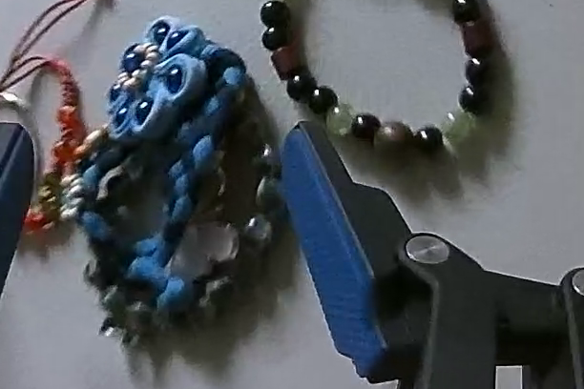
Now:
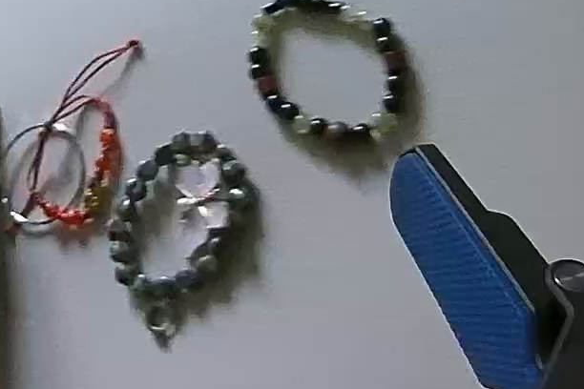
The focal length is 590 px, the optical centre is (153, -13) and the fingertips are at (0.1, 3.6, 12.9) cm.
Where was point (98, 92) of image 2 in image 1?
[55, 52]
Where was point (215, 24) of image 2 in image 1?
out of view
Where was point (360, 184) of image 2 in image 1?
[421, 214]
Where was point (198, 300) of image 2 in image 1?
[191, 346]
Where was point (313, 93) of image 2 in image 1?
[357, 76]
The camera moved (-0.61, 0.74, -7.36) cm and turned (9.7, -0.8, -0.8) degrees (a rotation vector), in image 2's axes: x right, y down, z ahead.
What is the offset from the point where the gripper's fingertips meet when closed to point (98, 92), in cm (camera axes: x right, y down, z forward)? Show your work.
In image 1: (55, 52)
Lens distortion: small
With the camera's turn undone = (55, 52) rotated by (-9.7, 0.8, 0.8) degrees = (59, 154)
Disparity in y = 154 - 92 = 62 px
Pixels from centre = 154 - (-13) = 167 px
Depth = (focal length * move down - pixels from centre * move ahead) / disparity = (590 * 0.74 - 167 * (-7.36)) / 62 = (436.6 - (-1229.12)) / 62 = 1665.72 / 62 = 26.9 cm
Right of the camera = (x - centre x) * depth / focal length = (98 - 153) * 26.9 / 590 = -2.5 cm
Down from the camera = (y - centre y) * depth / focal length = (92 - (-13)) * 26.9 / 590 = 4.8 cm
Offset = (right, down, depth) - fingertips = (-2.5, 4.8, 26.9) - (0.1, 3.6, 12.9) = (-2.6, 1.2, 14.0) cm
Is that point where the fingertips would close? no
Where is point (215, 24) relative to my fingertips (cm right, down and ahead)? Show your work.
In image 1: out of view, so can't triangulate
Estimated depth ≈ 24.9 cm
Right of the camera = (x - centre x) * depth / focal length = (215 - 153) * 24.9 / 590 = 2.6 cm
Down from the camera = (y - centre y) * depth / focal length = (24 - (-13)) * 24.9 / 590 = 1.6 cm
Offset = (right, down, depth) - fingertips = (2.6, 1.6, 24.9) - (0.1, 3.6, 12.9) = (2.5, -2.0, 12.0) cm
Is that point where the fingertips would close? no
